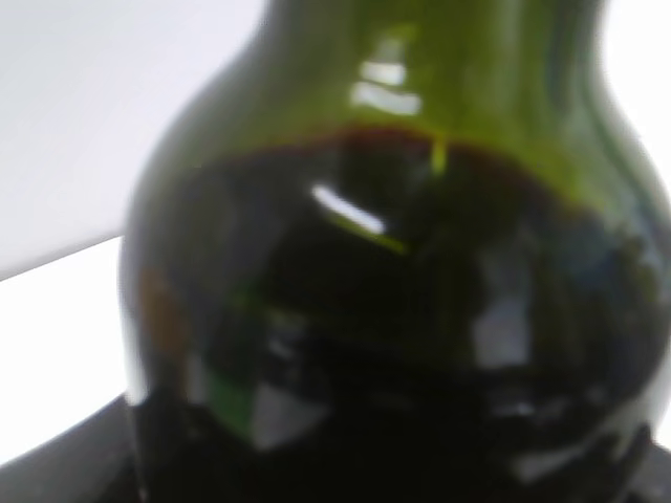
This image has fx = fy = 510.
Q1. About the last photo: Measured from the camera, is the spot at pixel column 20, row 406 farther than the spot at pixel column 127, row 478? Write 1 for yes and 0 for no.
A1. 1

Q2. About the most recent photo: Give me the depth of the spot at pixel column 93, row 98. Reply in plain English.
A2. 0.276 m from the camera.

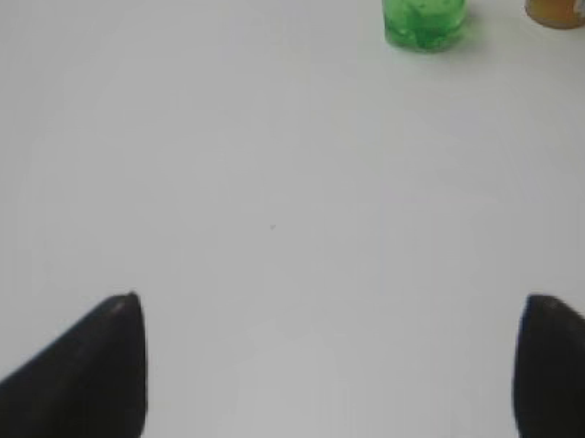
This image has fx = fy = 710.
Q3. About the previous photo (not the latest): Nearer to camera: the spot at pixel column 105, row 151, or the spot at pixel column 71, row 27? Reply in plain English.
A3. the spot at pixel column 71, row 27

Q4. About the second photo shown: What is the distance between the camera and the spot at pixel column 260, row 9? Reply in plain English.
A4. The camera is 0.577 m from the spot at pixel column 260, row 9.

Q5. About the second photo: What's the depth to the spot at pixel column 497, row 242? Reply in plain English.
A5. It's roughly 0.413 m from the lens.

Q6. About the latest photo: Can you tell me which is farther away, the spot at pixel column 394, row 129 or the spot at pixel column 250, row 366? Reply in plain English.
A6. The spot at pixel column 394, row 129 sits farther back.

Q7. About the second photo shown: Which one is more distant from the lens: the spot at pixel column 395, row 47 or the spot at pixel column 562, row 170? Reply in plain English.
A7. The spot at pixel column 395, row 47 is the more distant one.

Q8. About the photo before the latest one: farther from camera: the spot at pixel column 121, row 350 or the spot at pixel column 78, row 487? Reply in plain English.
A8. The spot at pixel column 121, row 350 is deeper.

